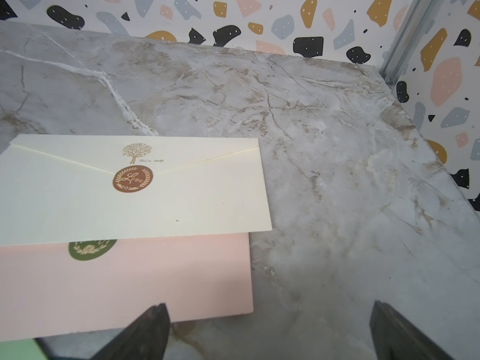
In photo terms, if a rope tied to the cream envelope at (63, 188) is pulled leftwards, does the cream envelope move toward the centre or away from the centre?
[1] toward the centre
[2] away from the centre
[2] away from the centre
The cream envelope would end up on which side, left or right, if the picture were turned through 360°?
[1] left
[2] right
[1] left
